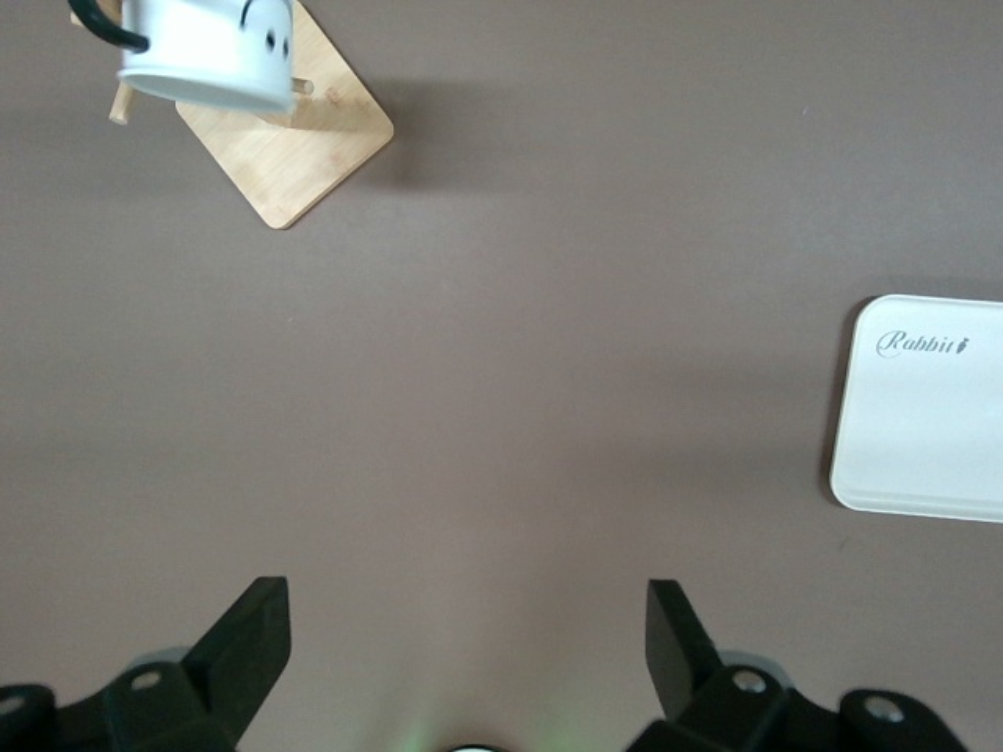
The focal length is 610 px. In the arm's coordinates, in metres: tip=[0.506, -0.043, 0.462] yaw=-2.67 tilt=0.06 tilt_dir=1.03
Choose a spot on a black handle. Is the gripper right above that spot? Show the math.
Black handle: at (127, 38)
Spot straight below the gripper: (520, 388)
Offset right in the picture ≈ -0.185 m
Offset up in the picture ≈ 0.222 m
Picture right, in the arm's axes = (cos(yaw), sin(yaw)) = (cos(-2.67), sin(-2.67)) = (-0.891, -0.454)
Picture up, in the arm's axes = (-sin(yaw), cos(yaw)) = (0.454, -0.891)
Move = offset right × picture right + offset up × picture up = -0.185 × (-0.891, -0.454) + 0.222 × (0.454, -0.891) = (0.266, -0.114) m
Goal = tip + move = (0.506, -0.043) + (0.266, -0.114) = (0.772, -0.157) m
Distance to move = √(0.266² + (-0.114)²) = 0.289 m
Lined up (within 0.02 m)? 0.289 ≥ 0.02, so no
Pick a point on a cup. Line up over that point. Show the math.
Cup: at (213, 54)
Spot straight below the gripper: (520, 388)
Offset right in the picture ≈ -0.149 m
Offset up in the picture ≈ 0.220 m
Picture right, in the arm's axes = (cos(yaw), sin(yaw)) = (cos(-2.67), sin(-2.67)) = (-0.891, -0.454)
Picture up, in the arm's axes = (-sin(yaw), cos(yaw)) = (0.454, -0.891)
Move = offset right × picture right + offset up × picture up = -0.149 × (-0.891, -0.454) + 0.220 × (0.454, -0.891) = (0.233, -0.128) m
Goal = tip + move = (0.506, -0.043) + (0.233, -0.128) = (0.739, -0.171) m
Distance to move = √(0.233² + (-0.128)²) = 0.266 m
Lined up before moving (within 0.02 m)? 0.266 ≥ 0.02, so no
